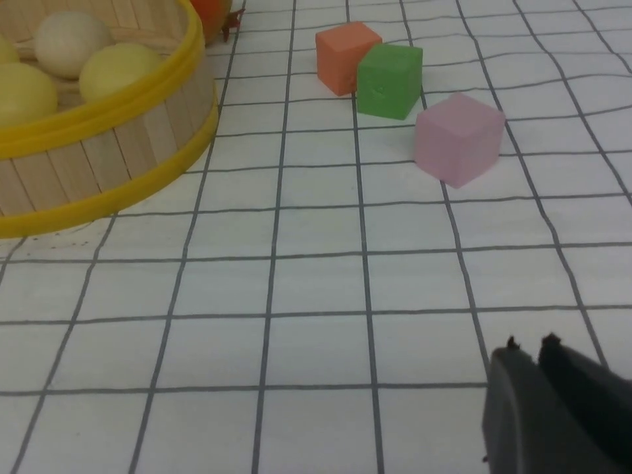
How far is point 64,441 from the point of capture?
0.821ft

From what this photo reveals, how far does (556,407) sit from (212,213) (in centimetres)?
28.0

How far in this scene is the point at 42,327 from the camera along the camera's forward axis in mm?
300

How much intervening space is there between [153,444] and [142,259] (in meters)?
0.12

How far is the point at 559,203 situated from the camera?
0.34 m

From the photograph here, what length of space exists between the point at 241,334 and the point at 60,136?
14.5cm

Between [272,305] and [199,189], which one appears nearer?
[272,305]

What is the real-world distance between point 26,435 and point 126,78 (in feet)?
0.68

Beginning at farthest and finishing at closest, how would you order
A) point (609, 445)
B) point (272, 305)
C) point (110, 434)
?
point (272, 305), point (110, 434), point (609, 445)

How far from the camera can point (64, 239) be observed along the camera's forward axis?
347 mm

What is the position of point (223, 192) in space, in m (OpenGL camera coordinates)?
(-0.057, 0.027, -0.365)

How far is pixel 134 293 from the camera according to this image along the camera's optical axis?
12.15 inches

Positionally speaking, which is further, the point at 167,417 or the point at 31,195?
the point at 31,195

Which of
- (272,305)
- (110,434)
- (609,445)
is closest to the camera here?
(609,445)

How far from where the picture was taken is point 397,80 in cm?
39.4

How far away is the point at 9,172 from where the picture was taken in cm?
31.9

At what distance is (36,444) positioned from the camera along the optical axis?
25.1cm

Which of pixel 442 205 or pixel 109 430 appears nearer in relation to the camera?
pixel 109 430

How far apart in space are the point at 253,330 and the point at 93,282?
0.10m

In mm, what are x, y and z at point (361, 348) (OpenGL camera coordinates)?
(20, -50, -270)

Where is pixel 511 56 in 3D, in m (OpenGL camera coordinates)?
(0.147, 0.136, -0.462)

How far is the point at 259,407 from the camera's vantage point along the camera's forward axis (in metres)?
0.25

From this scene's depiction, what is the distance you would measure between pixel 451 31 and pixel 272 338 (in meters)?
0.34
